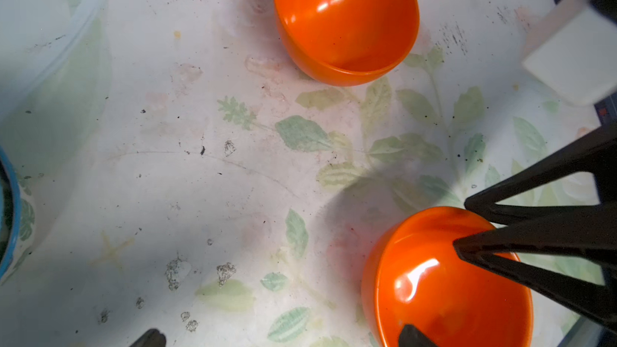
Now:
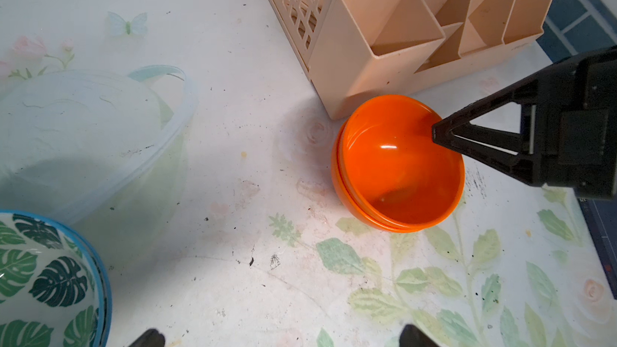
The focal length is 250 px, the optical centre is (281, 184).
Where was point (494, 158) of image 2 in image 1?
moved
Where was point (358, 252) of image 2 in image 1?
[324, 127]
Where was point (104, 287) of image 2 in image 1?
[1, 165]
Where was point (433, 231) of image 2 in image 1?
[408, 96]
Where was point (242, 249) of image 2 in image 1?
[190, 139]
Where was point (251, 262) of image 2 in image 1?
[203, 151]
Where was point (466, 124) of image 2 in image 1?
moved
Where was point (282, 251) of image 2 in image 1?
[236, 135]
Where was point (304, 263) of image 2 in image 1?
[264, 145]
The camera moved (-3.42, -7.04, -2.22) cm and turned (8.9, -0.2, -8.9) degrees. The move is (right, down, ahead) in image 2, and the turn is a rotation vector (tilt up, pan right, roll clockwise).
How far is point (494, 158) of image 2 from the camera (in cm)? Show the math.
In image 1: it moved, so can't triangulate
Depth by eye ≈ 17.5 cm
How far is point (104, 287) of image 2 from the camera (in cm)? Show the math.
In image 1: (1, 165)
Lens distortion: small, but non-square pixels can throw off triangulation
Depth by eye ≈ 15.3 cm
